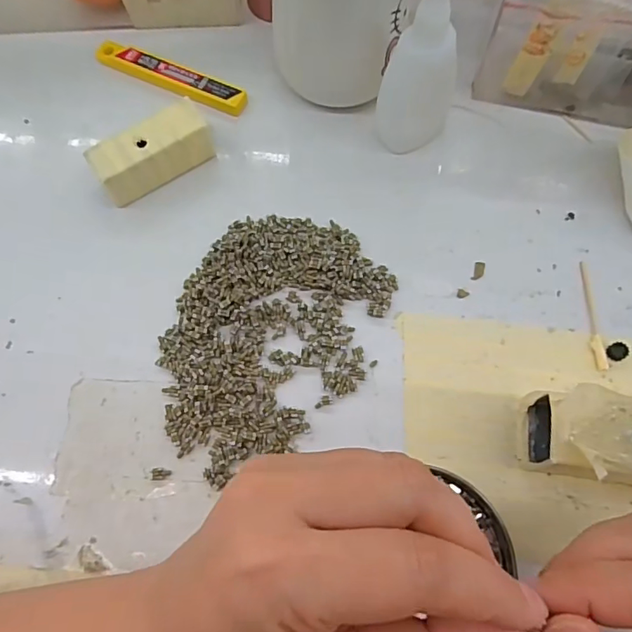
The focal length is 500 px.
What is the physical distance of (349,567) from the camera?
0.389 feet

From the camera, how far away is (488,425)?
23.8 centimetres

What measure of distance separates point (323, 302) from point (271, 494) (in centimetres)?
13.6

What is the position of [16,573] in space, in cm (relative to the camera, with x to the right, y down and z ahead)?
(-13.2, 11.3, 21.8)

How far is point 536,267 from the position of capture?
0.873 feet

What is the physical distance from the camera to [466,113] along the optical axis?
297 mm

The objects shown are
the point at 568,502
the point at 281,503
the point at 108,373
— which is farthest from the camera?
the point at 108,373

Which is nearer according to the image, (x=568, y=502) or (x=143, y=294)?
(x=568, y=502)

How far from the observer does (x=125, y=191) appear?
0.881 ft

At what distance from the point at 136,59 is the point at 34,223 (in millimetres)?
121

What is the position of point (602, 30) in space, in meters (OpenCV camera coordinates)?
(0.142, -0.141, 0.246)

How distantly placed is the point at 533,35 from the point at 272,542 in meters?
0.278

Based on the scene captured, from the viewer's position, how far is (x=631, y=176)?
263 mm

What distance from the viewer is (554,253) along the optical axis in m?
0.269

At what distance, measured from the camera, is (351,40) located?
0.263 m

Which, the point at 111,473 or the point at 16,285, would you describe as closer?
the point at 111,473

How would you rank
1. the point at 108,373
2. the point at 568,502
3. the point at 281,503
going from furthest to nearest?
the point at 108,373 > the point at 568,502 > the point at 281,503

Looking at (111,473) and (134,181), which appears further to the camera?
(134,181)

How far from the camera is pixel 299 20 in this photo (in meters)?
0.266

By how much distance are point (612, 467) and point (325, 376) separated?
125mm

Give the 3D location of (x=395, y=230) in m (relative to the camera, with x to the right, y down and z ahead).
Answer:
(0.044, -0.048, 0.277)

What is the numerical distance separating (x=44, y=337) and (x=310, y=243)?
0.484 ft
